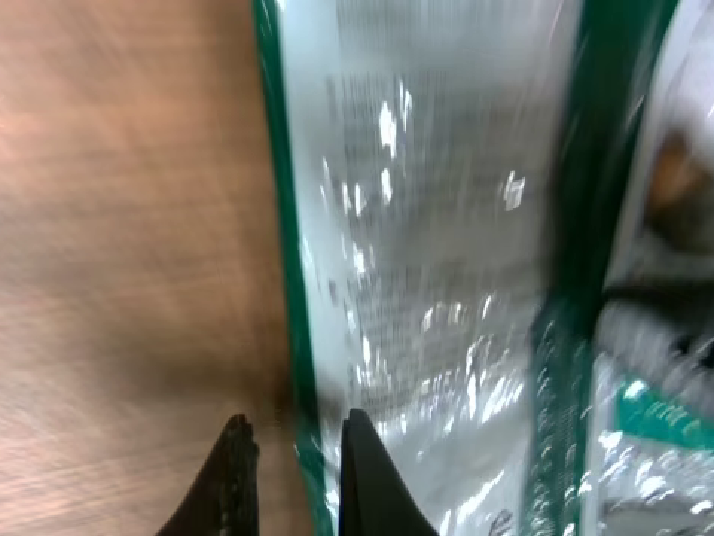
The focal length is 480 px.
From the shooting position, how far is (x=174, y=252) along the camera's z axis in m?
0.088

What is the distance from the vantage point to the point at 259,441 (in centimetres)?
10.7

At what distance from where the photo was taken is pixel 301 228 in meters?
0.091

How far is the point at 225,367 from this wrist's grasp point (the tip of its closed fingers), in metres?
0.022

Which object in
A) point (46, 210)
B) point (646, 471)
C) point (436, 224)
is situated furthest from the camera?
point (646, 471)

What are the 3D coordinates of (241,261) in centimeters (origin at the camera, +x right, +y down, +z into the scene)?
(-2.3, -0.1, 9.3)

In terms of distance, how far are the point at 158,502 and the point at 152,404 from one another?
0.085 ft

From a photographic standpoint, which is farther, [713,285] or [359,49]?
[713,285]

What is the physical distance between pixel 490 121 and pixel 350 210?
0.033 meters

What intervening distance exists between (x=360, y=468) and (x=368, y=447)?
1.0cm

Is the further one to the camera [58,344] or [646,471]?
[646,471]

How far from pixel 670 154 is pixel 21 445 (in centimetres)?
15.0

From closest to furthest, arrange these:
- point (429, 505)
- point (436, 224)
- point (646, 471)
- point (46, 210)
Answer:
point (46, 210)
point (436, 224)
point (429, 505)
point (646, 471)

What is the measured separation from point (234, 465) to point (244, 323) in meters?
0.035

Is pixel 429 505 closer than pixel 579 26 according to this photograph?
No

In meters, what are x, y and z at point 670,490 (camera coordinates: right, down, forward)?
(0.096, 0.069, 0.157)

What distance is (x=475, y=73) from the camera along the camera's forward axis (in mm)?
92

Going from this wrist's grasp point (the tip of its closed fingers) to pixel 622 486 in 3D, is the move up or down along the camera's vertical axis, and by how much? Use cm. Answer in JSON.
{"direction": "down", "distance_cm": 3.0}

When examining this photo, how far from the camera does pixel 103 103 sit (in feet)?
0.250

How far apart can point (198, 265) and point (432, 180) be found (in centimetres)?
4.8

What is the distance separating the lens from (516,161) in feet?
0.333

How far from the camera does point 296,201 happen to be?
0.090 meters

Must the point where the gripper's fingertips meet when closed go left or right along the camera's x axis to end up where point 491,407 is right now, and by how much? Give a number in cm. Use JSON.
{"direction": "right", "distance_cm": 4.2}

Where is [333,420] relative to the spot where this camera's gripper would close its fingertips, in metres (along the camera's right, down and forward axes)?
(0.004, 0.000, 0.014)

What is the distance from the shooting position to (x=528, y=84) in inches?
3.81

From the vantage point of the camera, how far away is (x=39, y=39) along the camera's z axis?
2.76 inches

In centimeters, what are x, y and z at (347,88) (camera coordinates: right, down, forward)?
(-0.2, -3.2, 8.5)
